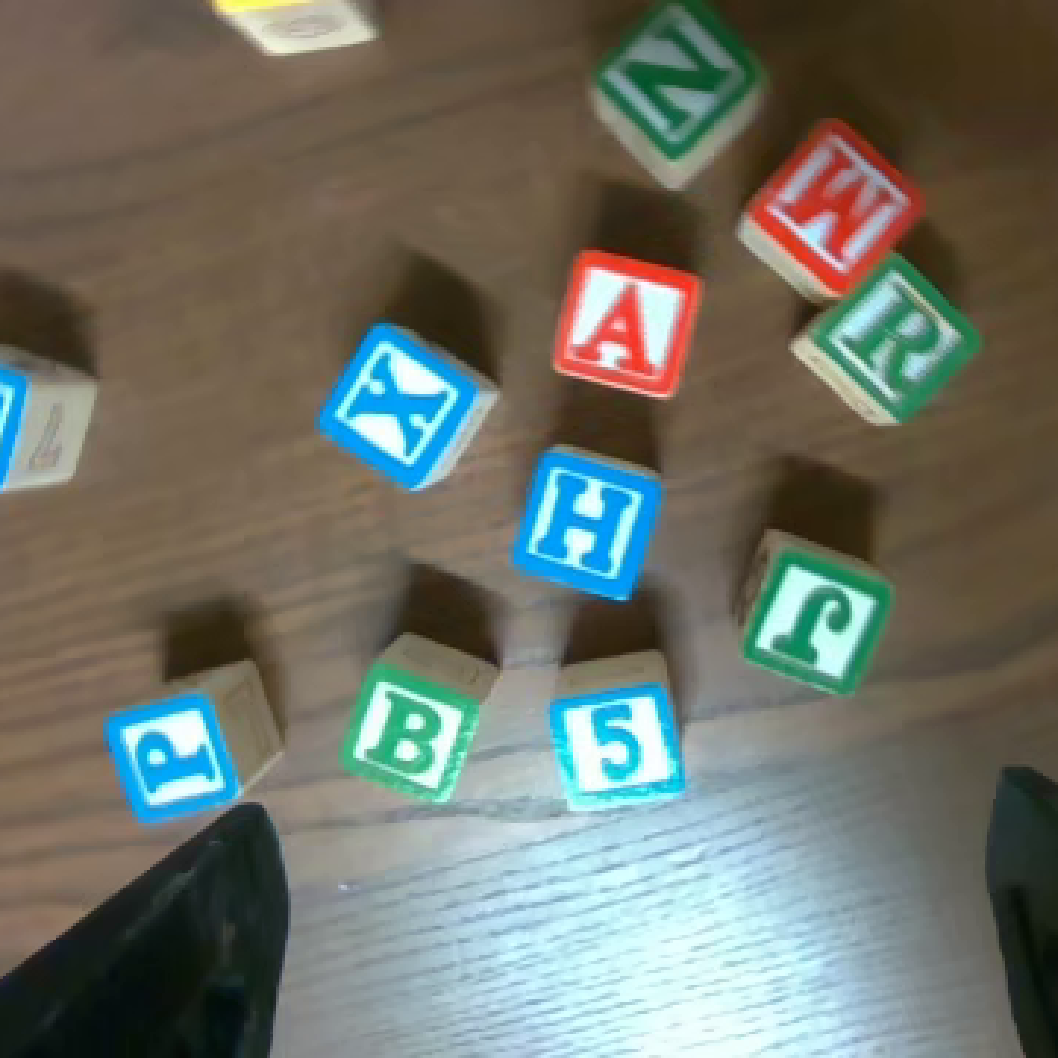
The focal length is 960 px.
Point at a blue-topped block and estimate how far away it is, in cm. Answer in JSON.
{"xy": [583, 539], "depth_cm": 23.0}
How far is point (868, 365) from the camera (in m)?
0.221
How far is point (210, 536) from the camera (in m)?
0.266
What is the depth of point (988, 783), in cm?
26.5
